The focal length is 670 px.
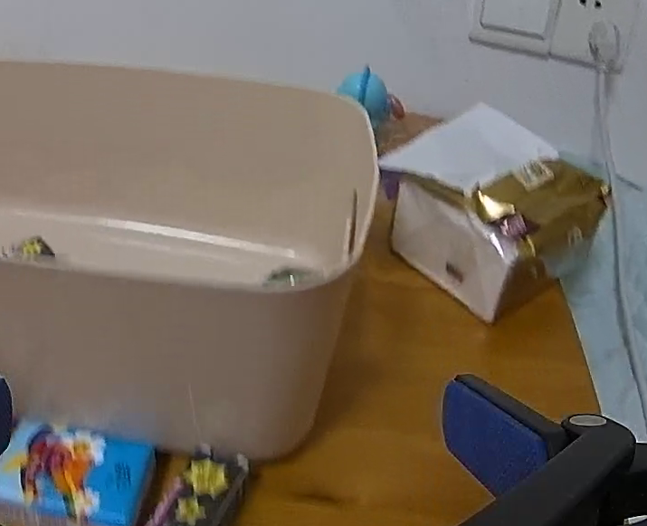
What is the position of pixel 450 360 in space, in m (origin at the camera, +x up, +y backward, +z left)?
(-0.058, -0.393, -0.075)

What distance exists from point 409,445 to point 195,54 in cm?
48.8

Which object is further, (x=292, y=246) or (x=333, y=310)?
(x=292, y=246)

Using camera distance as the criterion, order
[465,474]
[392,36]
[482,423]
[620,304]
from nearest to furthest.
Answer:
[482,423], [465,474], [620,304], [392,36]

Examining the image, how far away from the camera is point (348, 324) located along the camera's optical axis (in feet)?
1.34

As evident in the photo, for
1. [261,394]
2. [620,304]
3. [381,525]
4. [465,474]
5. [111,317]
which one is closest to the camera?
[111,317]

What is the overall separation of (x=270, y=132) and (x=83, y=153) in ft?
0.42

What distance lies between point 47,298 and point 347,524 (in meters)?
0.17

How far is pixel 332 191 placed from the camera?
40.8 cm

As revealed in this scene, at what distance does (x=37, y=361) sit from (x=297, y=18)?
1.596 ft

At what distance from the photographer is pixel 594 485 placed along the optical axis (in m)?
0.08

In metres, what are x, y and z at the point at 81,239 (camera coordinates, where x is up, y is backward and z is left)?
(0.015, -0.436, 0.162)

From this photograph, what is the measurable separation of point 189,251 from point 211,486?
19.9 cm

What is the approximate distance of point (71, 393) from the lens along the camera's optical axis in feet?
0.90

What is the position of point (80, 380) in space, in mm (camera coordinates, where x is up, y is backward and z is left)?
(-50, -266, 100)

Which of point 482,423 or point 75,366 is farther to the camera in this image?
point 75,366

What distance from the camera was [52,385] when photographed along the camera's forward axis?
0.27m

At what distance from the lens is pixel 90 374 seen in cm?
26.3

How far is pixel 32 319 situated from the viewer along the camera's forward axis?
24.5cm

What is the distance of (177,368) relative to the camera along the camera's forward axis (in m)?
0.26

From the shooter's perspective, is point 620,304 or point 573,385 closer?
point 573,385

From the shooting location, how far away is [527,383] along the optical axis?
383 mm

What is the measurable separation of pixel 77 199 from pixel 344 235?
0.19m
